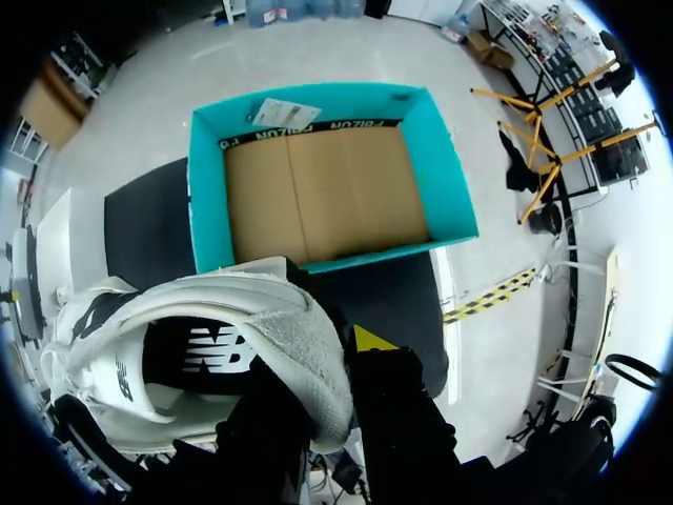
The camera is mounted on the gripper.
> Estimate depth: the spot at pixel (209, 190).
12 inches
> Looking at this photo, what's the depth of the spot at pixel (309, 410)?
3 inches
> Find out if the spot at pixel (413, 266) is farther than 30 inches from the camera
No
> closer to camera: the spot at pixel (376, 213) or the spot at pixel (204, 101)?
The spot at pixel (376, 213)
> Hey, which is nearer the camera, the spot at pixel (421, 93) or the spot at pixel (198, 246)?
The spot at pixel (198, 246)
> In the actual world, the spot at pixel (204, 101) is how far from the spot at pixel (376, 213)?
62 inches
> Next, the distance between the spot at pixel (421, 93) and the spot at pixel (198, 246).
17 inches
